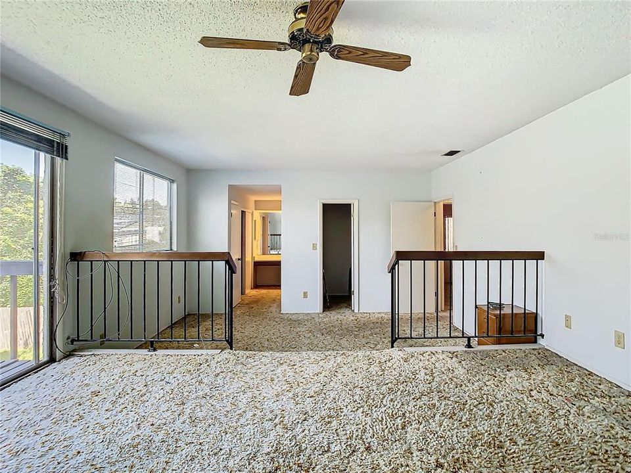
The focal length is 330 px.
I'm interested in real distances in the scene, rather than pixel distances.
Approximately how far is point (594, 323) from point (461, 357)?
100cm

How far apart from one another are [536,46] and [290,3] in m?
1.41

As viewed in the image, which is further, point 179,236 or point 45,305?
point 179,236

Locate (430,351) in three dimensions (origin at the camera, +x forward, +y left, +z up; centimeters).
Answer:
(281, -97, -96)

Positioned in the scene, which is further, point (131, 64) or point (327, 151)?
point (327, 151)

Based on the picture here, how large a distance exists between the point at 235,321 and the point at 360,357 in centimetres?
281

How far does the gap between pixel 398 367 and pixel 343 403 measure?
2.04 ft

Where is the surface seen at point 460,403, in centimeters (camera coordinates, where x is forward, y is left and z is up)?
(207, -90, -103)

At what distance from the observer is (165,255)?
2.98 meters

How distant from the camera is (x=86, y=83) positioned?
2377 mm

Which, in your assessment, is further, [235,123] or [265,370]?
[235,123]

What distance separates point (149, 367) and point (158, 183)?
115 inches

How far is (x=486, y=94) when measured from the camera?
2.56m

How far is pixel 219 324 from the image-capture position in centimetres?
495

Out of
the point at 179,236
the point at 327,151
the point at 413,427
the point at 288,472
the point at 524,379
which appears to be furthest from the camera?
the point at 179,236

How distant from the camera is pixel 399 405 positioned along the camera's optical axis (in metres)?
2.06

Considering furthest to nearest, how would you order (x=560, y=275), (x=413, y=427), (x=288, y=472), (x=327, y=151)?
1. (x=327, y=151)
2. (x=560, y=275)
3. (x=413, y=427)
4. (x=288, y=472)

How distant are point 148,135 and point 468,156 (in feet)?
12.8

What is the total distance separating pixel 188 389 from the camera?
224cm

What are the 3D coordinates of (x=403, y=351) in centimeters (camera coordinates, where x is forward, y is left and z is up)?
(277, -73, -96)

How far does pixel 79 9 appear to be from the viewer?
1.61 metres

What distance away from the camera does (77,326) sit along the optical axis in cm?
289

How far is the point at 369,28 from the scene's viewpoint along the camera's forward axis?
69.0 inches
